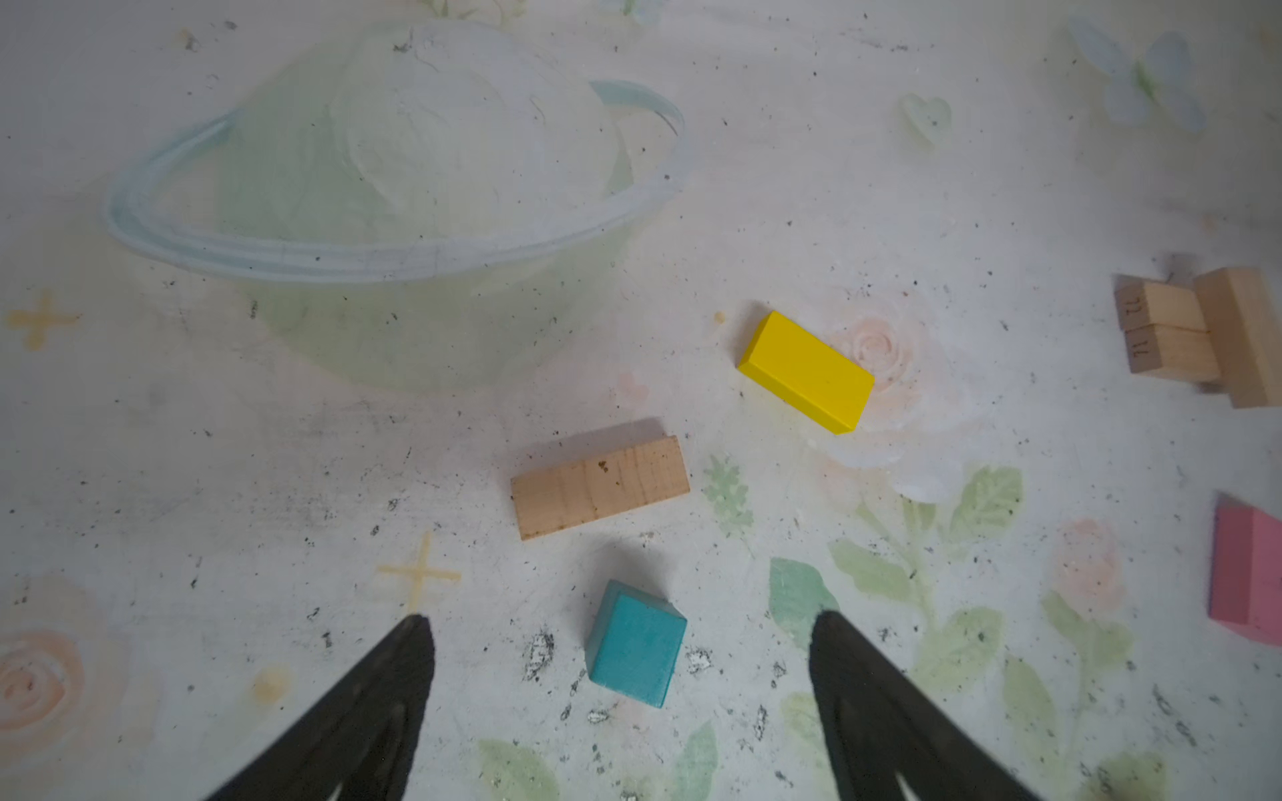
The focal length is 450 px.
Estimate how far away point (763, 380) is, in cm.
22.3
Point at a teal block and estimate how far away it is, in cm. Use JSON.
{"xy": [635, 651], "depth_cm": 16.9}
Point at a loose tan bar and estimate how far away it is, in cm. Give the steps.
Position in the image: (599, 486)
Edges: (515, 509), (683, 462)
Size in the image = sqrt((683 - 515)^2 + (509 - 462)^2) = 174 px
Actual size: about 7.5 cm
Distance = focal length * actual size / size in the image = 450 * 7.5 / 174 = 19.4 cm
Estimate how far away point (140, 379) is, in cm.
18.9
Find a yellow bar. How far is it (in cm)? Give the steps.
Position in the image: (805, 371)
Edges: (752, 337), (863, 411)
Size in the image = sqrt((863 - 752)^2 + (411 - 337)^2) = 133 px
Actual size: about 6.4 cm
Distance = focal length * actual size / size in the image = 450 * 6.4 / 133 = 21.7 cm
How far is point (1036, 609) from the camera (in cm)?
22.7
